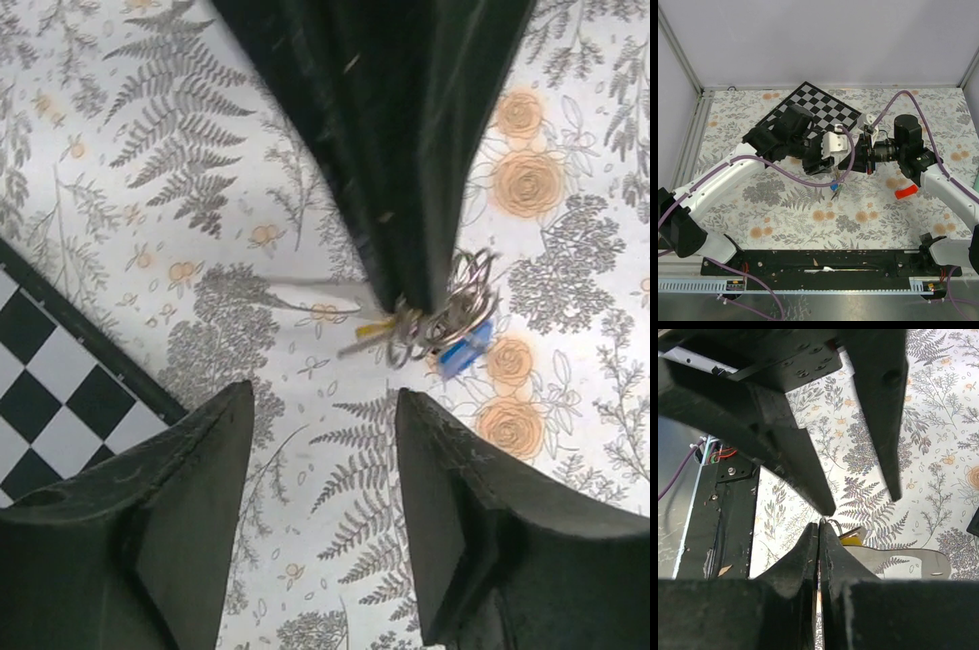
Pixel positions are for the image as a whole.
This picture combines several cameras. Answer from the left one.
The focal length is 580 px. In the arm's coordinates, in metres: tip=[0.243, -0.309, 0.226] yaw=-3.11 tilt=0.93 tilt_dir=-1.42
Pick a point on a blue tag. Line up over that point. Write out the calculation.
Blue tag: at (462, 350)
Where the gripper would land: (376, 377)
Error right in the image: about 0.052 m
Error up in the image: about 0.016 m
Image right, in the arm's axes = (cos(yaw), sin(yaw)) = (cos(-3.11), sin(-3.11)) = (-1.000, -0.032)
Image up, in the arm's axes = (-sin(yaw), cos(yaw)) = (0.032, -1.000)
Move = error right * image right + error up * image up = 0.052 * (-1.000, -0.032) + 0.016 * (0.032, -1.000) = (-0.051, -0.018) m
New position = tip + move = (0.243, -0.309) + (-0.051, -0.018) = (0.192, -0.327) m
Distance to move = sqrt((-0.051)^2 + (-0.018)^2) = 0.054 m
Lined up before the move (within 0.02 m)? 0.054 >= 0.02, so no
